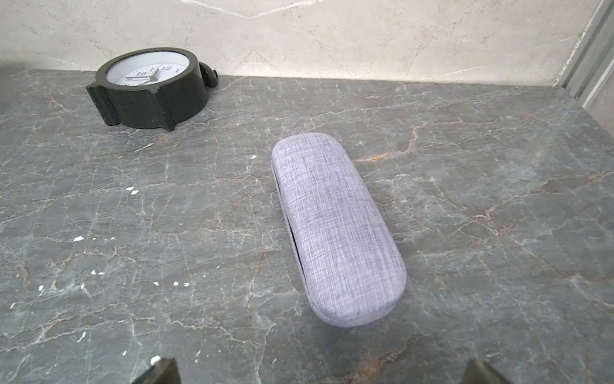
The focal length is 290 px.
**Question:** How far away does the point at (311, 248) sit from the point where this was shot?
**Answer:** 18.1 cm, roughly.

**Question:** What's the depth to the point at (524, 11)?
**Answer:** That's 35.9 cm.

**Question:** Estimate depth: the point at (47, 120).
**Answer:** Its depth is about 35.7 cm.

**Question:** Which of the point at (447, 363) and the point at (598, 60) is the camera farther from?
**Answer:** The point at (598, 60) sits farther back.

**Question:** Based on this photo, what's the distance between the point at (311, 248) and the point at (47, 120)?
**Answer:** Close to 36.1 cm.

